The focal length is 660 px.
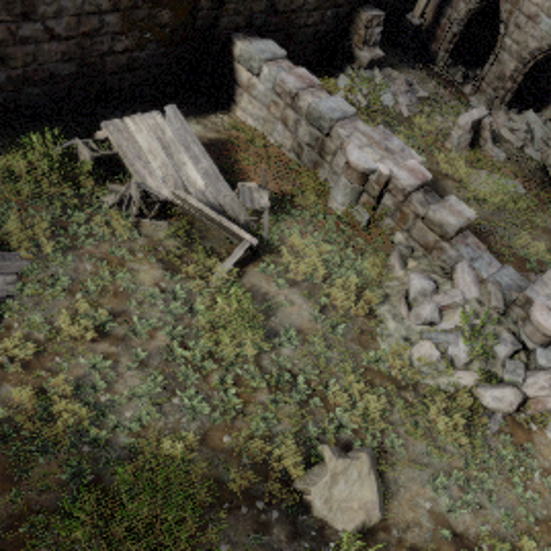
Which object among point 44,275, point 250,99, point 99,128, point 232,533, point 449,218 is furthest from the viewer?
point 250,99

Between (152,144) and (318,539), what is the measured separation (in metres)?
7.60

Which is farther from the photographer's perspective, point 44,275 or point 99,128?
point 99,128

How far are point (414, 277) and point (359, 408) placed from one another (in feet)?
9.59

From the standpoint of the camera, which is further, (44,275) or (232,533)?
(44,275)

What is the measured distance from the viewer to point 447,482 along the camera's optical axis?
9.27m

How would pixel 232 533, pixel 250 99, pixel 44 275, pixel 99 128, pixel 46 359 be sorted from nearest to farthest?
pixel 232 533, pixel 46 359, pixel 44 275, pixel 99 128, pixel 250 99

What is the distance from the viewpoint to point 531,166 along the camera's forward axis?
58.1 feet

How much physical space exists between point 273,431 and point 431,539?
2.54m

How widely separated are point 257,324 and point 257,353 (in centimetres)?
55

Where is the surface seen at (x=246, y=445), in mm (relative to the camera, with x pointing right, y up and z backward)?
(-348, -2278, -9059)

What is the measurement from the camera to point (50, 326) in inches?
381

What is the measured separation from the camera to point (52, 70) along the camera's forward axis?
507 inches

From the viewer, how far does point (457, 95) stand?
2099cm

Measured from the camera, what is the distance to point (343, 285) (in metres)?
11.8

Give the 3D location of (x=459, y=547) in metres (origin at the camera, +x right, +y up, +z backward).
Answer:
(2.46, -3.58, -8.63)

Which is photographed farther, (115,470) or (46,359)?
(46,359)

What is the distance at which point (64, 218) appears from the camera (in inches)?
448

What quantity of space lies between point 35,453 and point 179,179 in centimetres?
573

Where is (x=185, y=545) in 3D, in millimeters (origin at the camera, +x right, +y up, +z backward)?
(-958, -2968, -7520)

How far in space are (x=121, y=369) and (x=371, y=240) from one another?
5.83 meters

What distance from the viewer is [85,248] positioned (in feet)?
36.3

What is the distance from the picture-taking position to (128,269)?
10.9 metres
